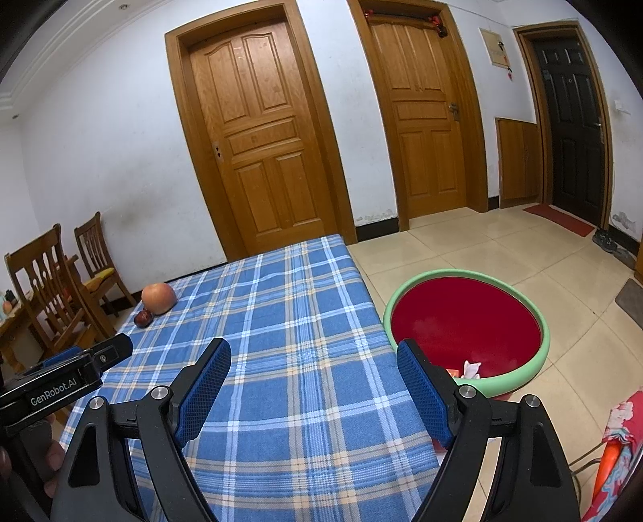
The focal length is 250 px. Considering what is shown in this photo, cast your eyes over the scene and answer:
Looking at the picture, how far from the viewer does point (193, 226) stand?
5.297ft

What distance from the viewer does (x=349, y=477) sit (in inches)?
5.86

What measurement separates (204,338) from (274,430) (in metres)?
0.207

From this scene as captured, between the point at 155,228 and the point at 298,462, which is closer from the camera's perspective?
the point at 298,462

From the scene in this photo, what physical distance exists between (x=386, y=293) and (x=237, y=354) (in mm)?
1053

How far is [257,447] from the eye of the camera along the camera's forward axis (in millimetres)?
188

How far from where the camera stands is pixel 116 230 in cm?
148.8

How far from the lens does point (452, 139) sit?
67.66 inches

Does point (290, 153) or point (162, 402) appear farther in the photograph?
point (290, 153)

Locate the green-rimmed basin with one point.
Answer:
(519, 378)

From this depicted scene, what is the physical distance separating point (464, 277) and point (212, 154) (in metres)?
1.833

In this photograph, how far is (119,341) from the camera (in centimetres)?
13.3

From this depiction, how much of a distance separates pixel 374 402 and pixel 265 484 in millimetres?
128

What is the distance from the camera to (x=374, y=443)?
172 millimetres

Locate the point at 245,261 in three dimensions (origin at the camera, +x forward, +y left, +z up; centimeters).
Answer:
(56.8, 16.5, 3.0)

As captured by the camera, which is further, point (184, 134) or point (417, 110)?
point (417, 110)

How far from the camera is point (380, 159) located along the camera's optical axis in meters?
1.569

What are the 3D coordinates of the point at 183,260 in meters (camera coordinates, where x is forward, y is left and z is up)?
(1.725, 1.024, 0.109)
